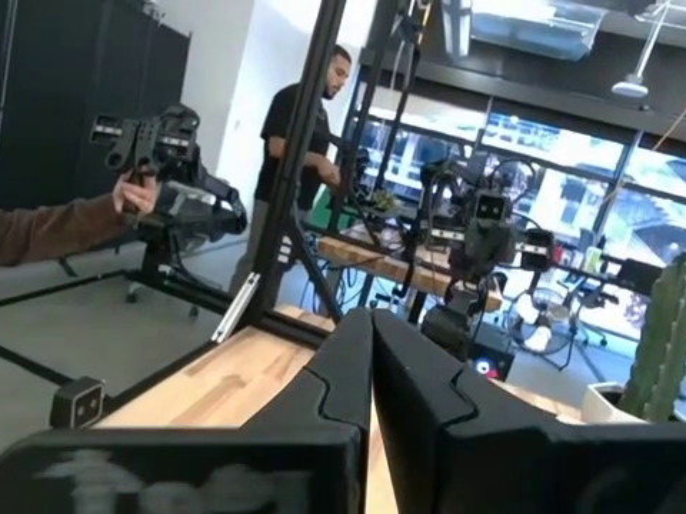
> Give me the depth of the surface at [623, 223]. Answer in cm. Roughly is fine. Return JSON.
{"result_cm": 439}
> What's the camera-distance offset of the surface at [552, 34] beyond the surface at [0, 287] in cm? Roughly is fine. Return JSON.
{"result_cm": 172}
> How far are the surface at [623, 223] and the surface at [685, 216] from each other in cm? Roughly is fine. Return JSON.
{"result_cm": 50}
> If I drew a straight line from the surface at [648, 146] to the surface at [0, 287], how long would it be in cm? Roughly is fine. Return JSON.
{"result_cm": 521}
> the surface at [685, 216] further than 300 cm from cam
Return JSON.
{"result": true}
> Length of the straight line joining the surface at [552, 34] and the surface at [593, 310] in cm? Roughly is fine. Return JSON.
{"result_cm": 258}
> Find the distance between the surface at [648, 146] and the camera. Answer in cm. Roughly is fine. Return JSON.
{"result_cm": 429}
